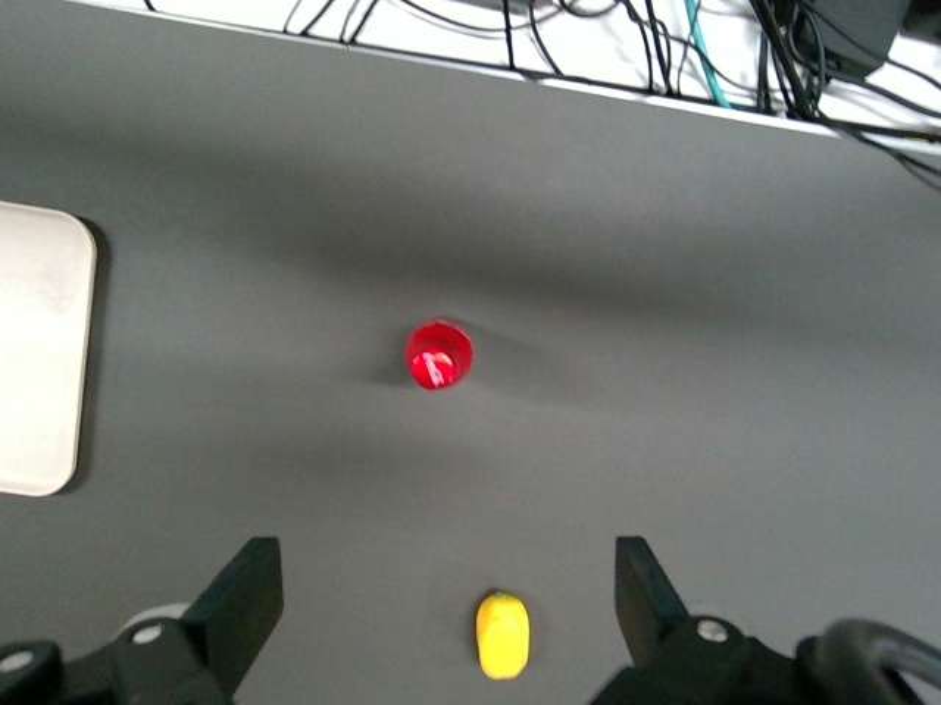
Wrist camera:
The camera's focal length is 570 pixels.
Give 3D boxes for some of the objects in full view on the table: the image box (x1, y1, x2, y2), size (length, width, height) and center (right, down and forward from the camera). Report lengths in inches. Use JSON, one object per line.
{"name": "red cup", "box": [404, 319, 473, 391], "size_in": [1.7, 1.5, 7.1], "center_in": [-0.8, -0.2, 17.3]}
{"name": "yellow toy lemon", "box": [476, 592, 529, 680], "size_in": [2.8, 1.8, 1.6], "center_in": [1.2, 10.6, 21.2]}

